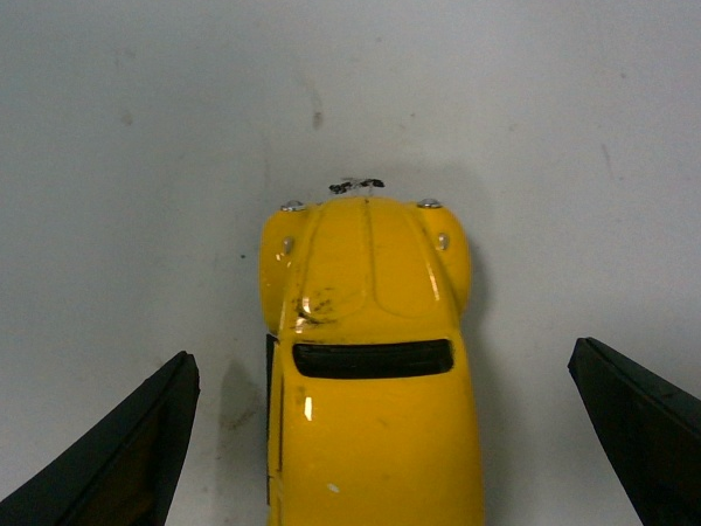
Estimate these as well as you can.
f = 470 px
The separation between the fingertips and the car at (367, 362) measures 0.015 meters.
